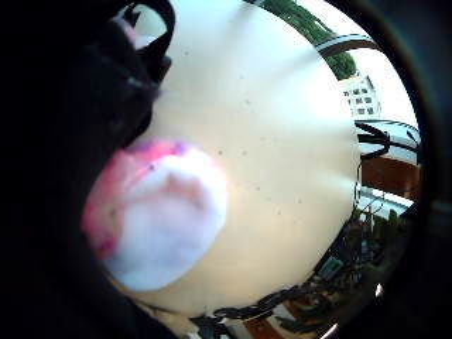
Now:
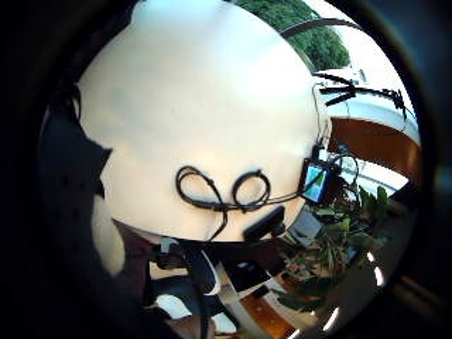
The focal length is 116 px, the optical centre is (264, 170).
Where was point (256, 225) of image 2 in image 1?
[264, 300]
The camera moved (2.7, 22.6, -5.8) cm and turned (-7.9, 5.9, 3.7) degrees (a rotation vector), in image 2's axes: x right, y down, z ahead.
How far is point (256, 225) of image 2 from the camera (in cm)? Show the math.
Match in image 1: (264, 300)
Lens distortion: too large to triangulate
Depth: about 32.8 cm
